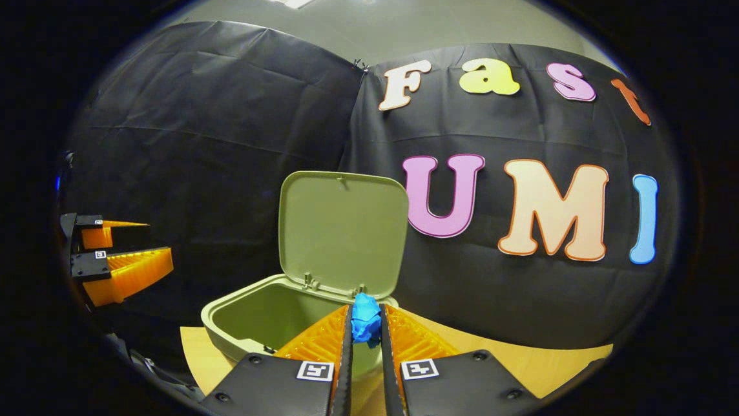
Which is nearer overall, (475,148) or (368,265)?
(368,265)

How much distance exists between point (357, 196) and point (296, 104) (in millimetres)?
835

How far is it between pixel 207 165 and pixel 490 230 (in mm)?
1073

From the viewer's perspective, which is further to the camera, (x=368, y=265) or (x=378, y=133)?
(x=378, y=133)

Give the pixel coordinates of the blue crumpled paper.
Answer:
[365,323]

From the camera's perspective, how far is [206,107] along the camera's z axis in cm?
62.7

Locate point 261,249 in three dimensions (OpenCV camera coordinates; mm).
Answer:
(-506, 209, 891)

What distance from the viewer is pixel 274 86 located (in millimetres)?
787

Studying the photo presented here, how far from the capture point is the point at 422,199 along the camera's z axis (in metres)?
0.70

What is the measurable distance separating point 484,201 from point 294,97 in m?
0.91

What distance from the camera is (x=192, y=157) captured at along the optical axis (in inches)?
25.20

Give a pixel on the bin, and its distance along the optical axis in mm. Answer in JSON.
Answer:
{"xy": [250, 314], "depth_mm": 215}

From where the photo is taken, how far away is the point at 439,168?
2.199 ft

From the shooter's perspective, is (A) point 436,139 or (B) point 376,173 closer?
(A) point 436,139

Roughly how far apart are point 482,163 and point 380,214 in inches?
18.71

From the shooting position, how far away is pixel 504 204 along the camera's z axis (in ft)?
1.67

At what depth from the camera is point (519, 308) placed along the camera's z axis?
42.4 centimetres

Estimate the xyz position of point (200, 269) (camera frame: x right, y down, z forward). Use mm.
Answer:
(-752, 288, 680)

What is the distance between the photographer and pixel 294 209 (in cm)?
28.1
